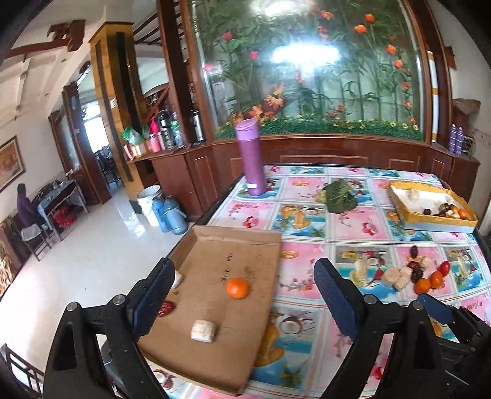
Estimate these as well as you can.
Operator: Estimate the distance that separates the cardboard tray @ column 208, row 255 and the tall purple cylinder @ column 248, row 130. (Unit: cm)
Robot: 32.9 centimetres
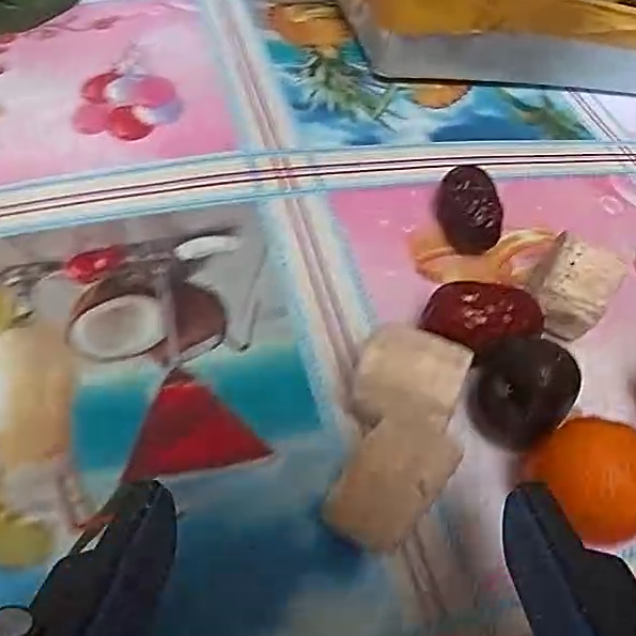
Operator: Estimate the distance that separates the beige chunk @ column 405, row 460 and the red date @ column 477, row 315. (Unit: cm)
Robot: 4.8 centimetres
